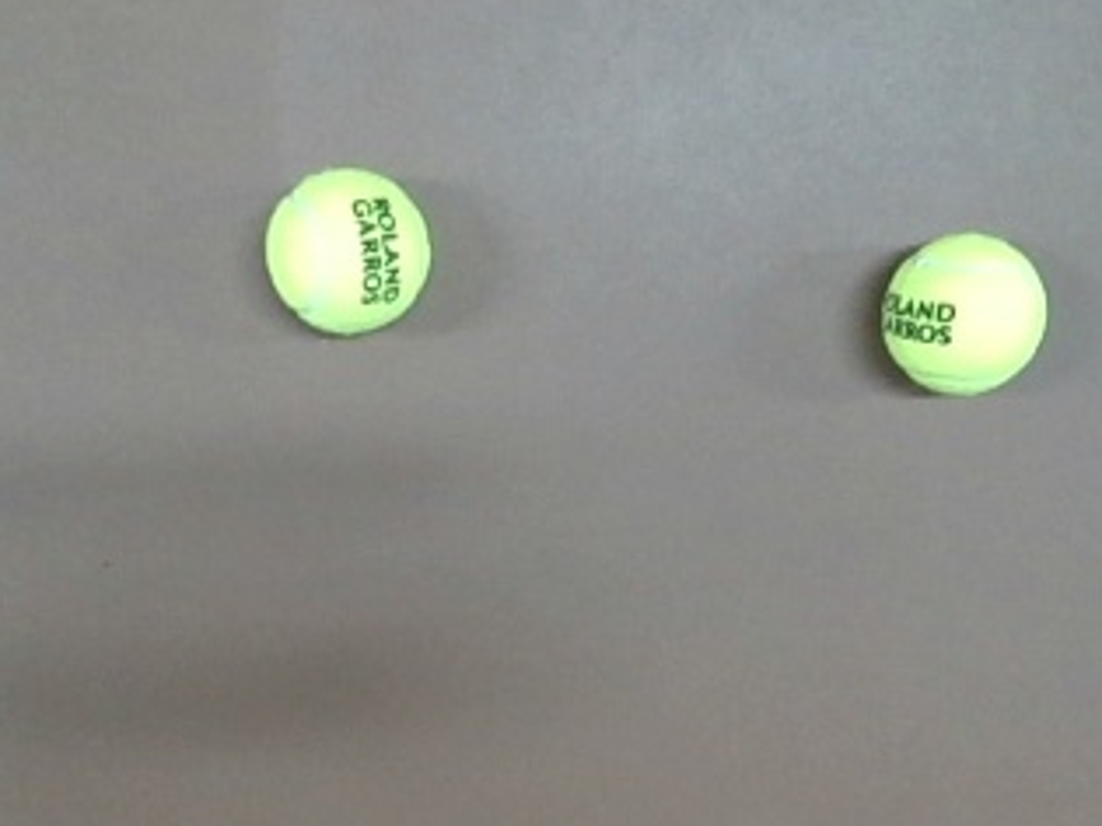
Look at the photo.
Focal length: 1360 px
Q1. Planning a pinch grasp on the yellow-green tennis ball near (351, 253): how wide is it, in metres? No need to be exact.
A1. 0.07 m.

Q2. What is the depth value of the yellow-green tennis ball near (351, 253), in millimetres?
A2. 557 mm.

